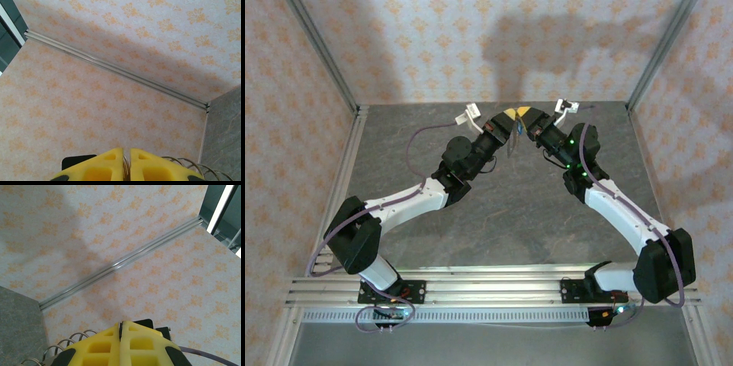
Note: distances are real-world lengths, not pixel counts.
Query: Please compute the straight-line distance between the spot at pixel 109,89 and the spot at pixel 35,156. A rough figure will do.
Result: About 42 cm
Query: depth of the spot at pixel 204,125
A rough figure will do.
Result: About 83 cm
Query: Is the spot at pixel 38,66 less than 100 cm out from the lens? True or false?
Result: True
Query: I want the one farther from the camera, the spot at pixel 35,156 or the spot at pixel 109,89.
Result: The spot at pixel 109,89
Query: I'm wondering how far the spot at pixel 215,150 is from the spot at pixel 204,125. A rough figure will do.
Result: About 23 cm
Query: Would you say the spot at pixel 130,99 lies more than 200 cm from where the camera is? True or false?
Result: False
Query: I'd like the distance from the camera to the spot at pixel 215,150. A rough figure will do.
Result: About 61 cm
